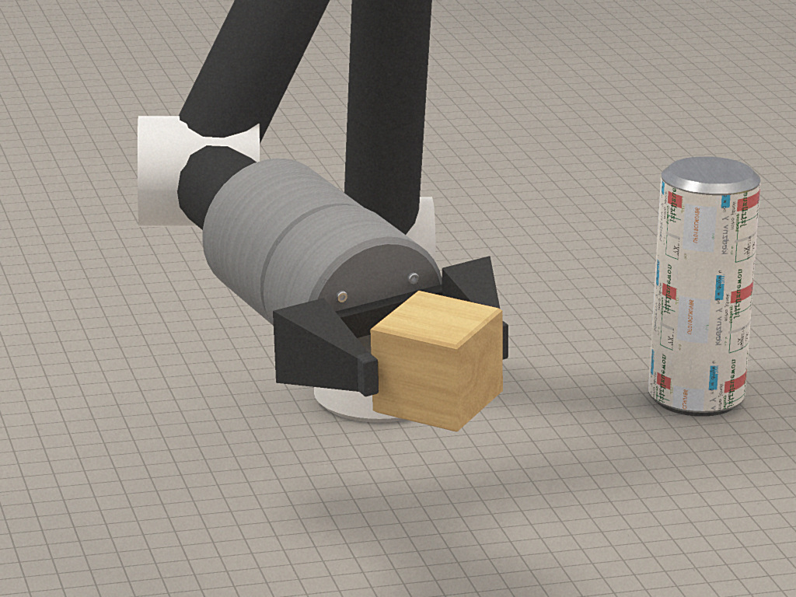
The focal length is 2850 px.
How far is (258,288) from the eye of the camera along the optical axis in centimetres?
122.1

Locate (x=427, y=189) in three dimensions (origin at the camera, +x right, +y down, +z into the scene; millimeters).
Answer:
(20, -72, 1886)

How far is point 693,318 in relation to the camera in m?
1.53

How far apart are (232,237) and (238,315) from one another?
43.4cm

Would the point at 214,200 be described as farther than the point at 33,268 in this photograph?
No

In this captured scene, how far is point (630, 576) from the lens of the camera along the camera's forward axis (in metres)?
1.37

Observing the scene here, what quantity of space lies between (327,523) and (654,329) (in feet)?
0.78

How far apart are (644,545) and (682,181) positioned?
0.698ft

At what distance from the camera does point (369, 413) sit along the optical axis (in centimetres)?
152.7

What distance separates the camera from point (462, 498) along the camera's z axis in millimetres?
1448

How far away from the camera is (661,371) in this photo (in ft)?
5.08

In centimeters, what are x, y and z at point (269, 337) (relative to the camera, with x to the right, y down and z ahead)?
(-7.4, 2.3, 164.1)

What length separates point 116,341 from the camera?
64.20 inches

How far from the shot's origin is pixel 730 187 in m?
1.50

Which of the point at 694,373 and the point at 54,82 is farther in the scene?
the point at 54,82

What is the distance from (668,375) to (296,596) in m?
0.30

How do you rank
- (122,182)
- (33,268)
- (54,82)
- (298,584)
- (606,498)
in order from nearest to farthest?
(298,584) < (606,498) < (33,268) < (122,182) < (54,82)
